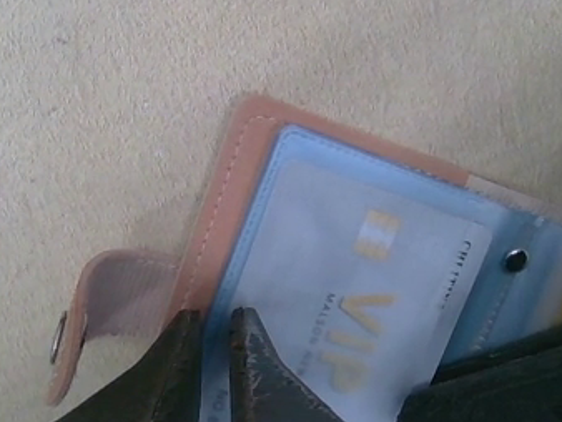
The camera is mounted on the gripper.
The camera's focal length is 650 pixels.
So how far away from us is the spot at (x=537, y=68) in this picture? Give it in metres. ~0.159 m.
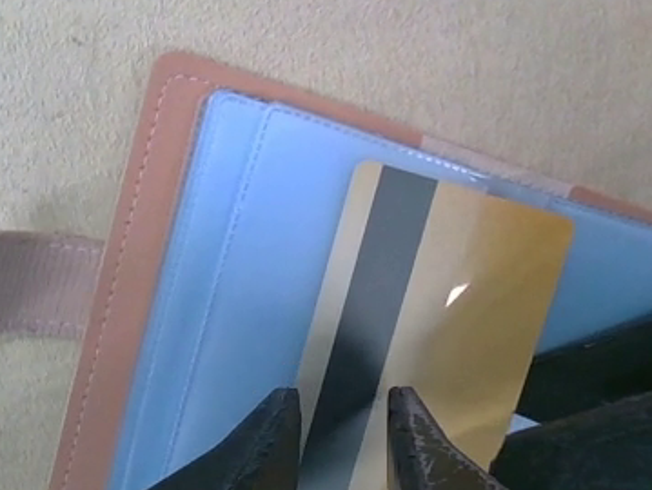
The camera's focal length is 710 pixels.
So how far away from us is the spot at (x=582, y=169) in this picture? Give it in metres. ~0.173 m.
